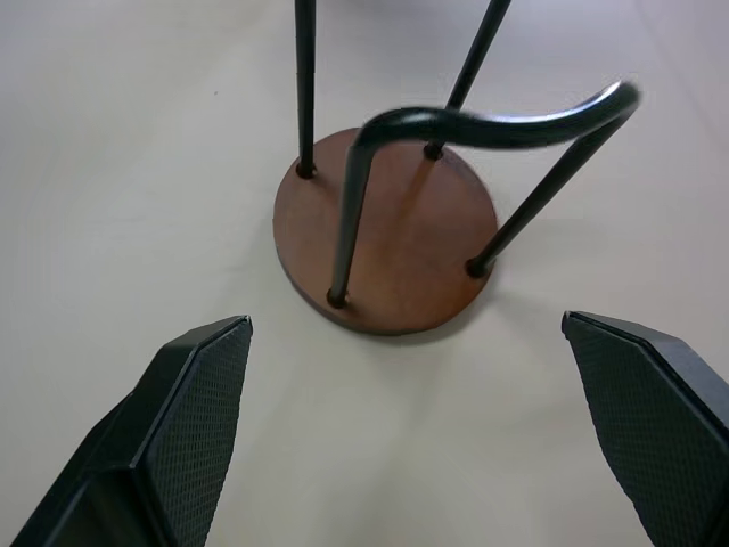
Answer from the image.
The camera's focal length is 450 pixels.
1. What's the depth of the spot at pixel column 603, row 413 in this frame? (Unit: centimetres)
Looks like 8.6 centimetres.
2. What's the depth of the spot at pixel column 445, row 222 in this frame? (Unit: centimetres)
Looks like 20.4 centimetres.
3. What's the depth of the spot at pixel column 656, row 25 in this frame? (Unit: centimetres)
Looks like 28.9 centimetres.
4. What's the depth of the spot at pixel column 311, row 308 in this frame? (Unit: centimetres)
Looks like 18.8 centimetres.
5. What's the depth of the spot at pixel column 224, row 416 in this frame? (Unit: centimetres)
Looks like 8.3 centimetres.
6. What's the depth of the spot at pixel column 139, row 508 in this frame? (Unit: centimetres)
Looks like 5.7 centimetres.
